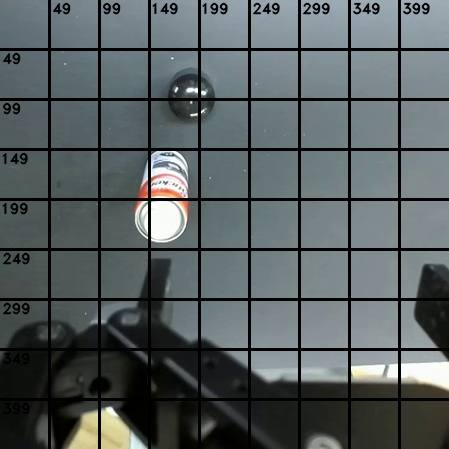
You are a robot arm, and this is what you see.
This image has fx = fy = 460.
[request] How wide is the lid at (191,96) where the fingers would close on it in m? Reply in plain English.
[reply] Side to side, the width of the lid at (191,96) is about 0.051 m.
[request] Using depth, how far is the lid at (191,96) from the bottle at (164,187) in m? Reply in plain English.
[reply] The straight-line distance between the lid at (191,96) and the bottle at (164,187) is 0.109 m.
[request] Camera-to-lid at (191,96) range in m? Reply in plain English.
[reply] The lid at (191,96) sits 0.493 m from the camera.
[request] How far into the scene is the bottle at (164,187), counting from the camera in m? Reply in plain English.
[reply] The picture puts the bottle at (164,187) at a depth of 0.460 m.
